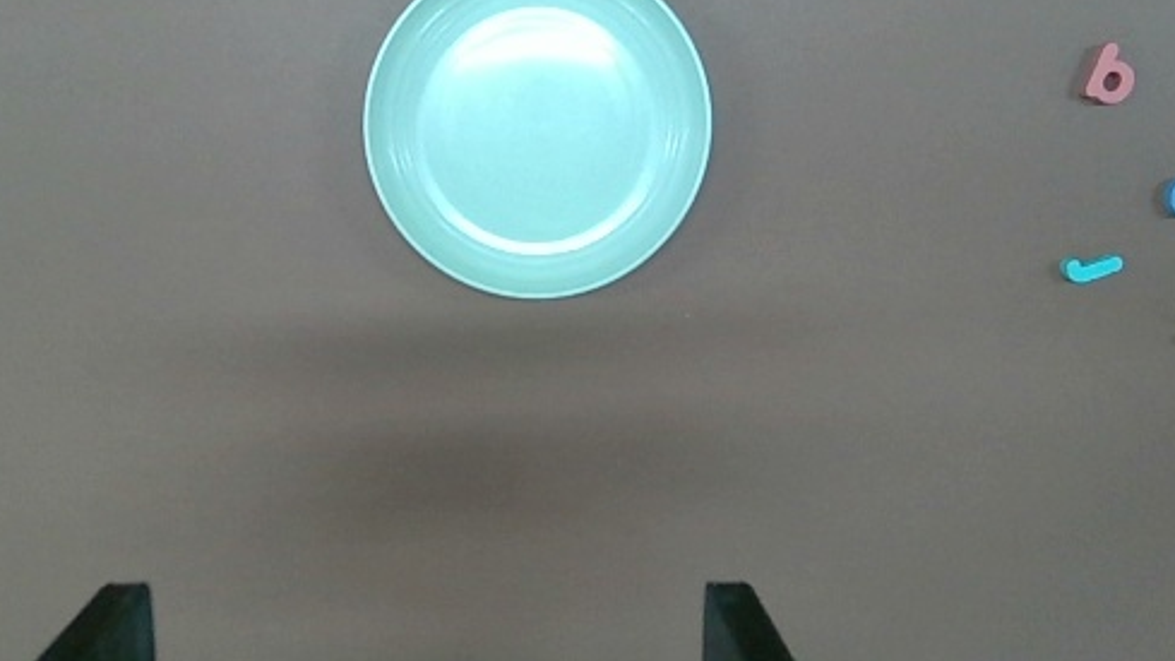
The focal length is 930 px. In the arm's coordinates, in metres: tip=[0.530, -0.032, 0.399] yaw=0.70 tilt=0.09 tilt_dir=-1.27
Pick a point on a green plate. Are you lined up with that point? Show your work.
Green plate: pixel (539, 106)
Going straight down, the gripper lands at: (497, 239)
Offset right in the image ≈ 0.026 m
Offset up in the image ≈ 0.077 m
Image right, in the arm's axes = (cos(yaw), sin(yaw)) = (cos(0.70), sin(0.70)) = (0.765, 0.644)
Image up, in the arm's axes = (-sin(yaw), cos(yaw)) = (-0.644, 0.765)
Move = offset right × image right + offset up × image up = 0.026 × (0.765, 0.644) + 0.077 × (-0.644, 0.765) = (-0.030, 0.076) m
Goal = tip + move = (0.530, -0.032) + (-0.030, 0.076) = (0.500, 0.044) m
Length of the move = √((-0.030)² + 0.076²) = 0.082 m
Lined up (within 0.02 m)? 0.082 ≥ 0.02, so no
